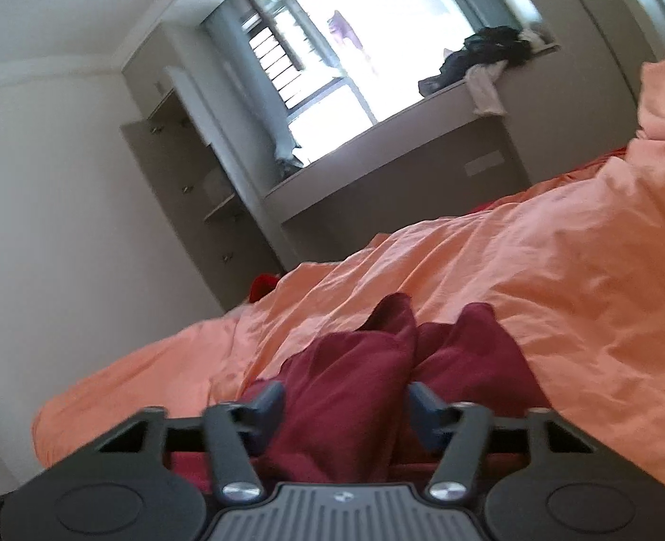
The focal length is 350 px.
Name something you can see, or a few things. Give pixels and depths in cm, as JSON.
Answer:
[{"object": "orange bed cover", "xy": [555, 284], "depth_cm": 24.4}]

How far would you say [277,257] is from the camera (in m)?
1.852

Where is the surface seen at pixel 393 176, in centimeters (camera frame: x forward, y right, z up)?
(216.4, 38.2, 60.2)

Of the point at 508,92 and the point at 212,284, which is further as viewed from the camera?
the point at 212,284

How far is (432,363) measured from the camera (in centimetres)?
16.4

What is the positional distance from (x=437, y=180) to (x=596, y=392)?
2.098m

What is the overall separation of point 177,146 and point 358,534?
2.624 metres

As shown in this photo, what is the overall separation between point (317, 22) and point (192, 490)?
2.873 metres

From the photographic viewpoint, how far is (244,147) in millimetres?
1995

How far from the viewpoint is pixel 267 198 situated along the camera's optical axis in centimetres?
197.4

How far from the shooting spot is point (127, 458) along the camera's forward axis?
0.184 ft

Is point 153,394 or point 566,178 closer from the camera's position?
point 153,394

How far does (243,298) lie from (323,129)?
1.291 m

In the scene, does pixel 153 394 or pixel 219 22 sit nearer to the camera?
pixel 153 394

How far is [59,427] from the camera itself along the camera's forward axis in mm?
528

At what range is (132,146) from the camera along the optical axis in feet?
6.296

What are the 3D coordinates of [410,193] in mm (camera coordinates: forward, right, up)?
(2179, 490, 497)

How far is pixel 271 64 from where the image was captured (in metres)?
2.226
